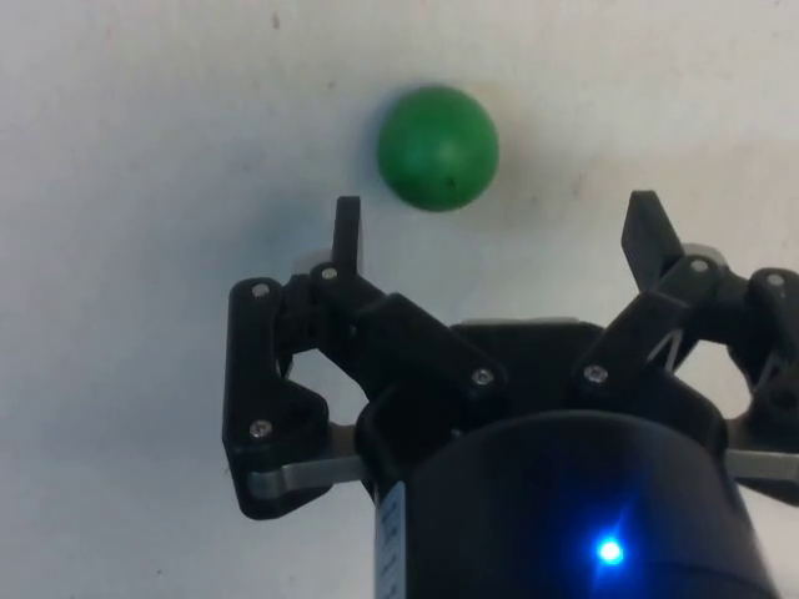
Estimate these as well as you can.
The real-world width of the ball is close to 4.4 centimeters.
From the viewpoint of this photo, the ball is 26.7 centimeters away.
